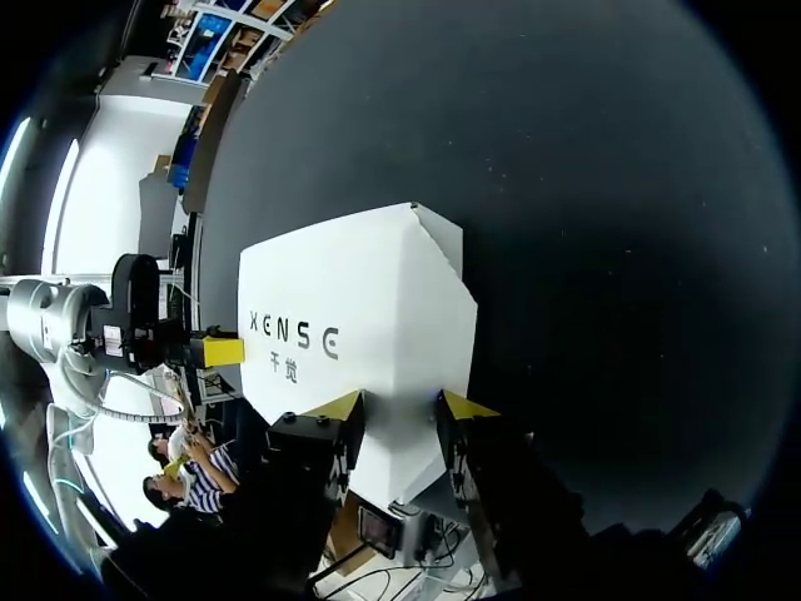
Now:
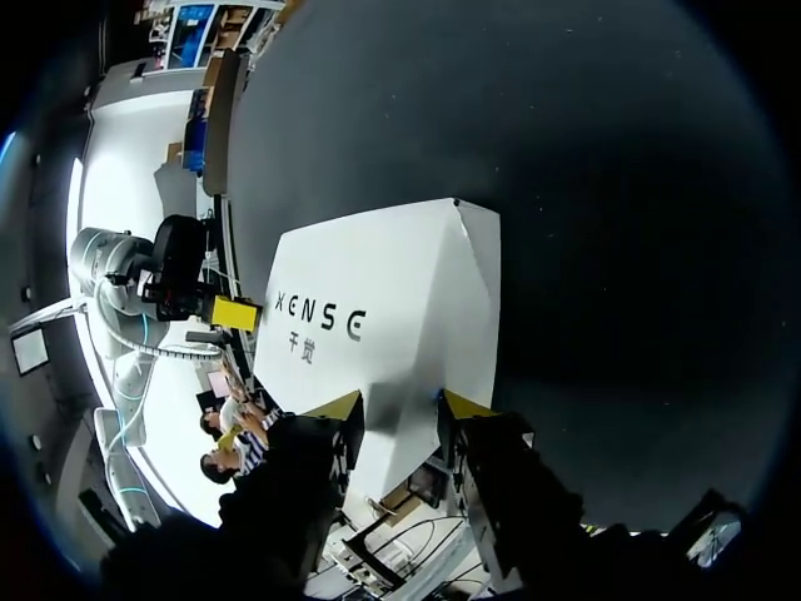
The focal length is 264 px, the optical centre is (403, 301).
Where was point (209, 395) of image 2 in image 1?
[161, 424]
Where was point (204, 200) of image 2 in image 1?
[181, 219]
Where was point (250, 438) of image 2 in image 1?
[197, 469]
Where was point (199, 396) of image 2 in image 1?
[151, 424]
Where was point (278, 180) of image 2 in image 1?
[252, 185]
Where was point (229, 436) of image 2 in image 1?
[176, 464]
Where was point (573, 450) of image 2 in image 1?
[553, 444]
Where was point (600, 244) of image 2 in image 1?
[552, 193]
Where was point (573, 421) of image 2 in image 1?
[548, 403]
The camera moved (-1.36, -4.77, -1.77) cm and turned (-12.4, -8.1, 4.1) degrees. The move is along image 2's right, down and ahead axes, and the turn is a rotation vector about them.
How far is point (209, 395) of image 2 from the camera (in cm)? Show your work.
Match in image 1: (161, 424)
Lens distortion: too large to triangulate
Depth ~ 249.0 cm
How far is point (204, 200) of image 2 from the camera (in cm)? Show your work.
Match in image 1: (181, 219)
Lens distortion: too large to triangulate
Depth ~ 172.7 cm
